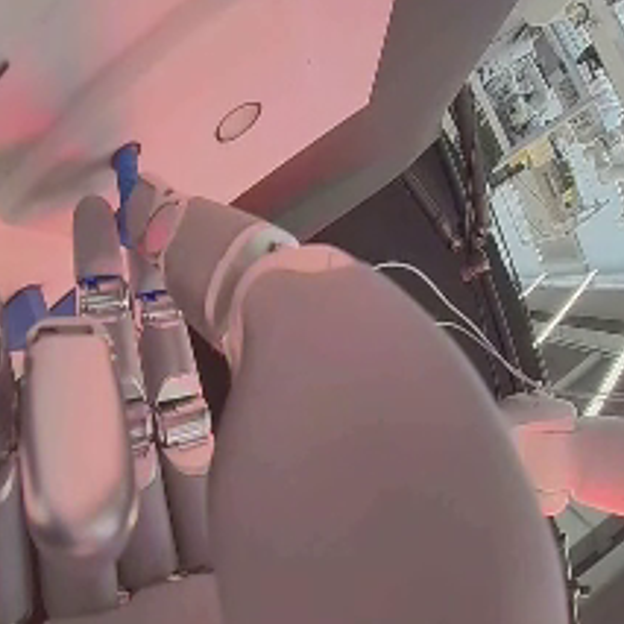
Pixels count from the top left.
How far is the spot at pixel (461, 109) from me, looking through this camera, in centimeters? 61.5 cm.
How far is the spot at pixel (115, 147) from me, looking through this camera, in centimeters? 11.8 cm.
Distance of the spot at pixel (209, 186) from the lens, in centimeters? 20.0 cm.
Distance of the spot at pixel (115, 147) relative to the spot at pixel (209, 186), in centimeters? 8.3 cm.
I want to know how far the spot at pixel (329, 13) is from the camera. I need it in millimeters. 138 mm.
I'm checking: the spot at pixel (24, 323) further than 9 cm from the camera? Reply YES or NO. YES.
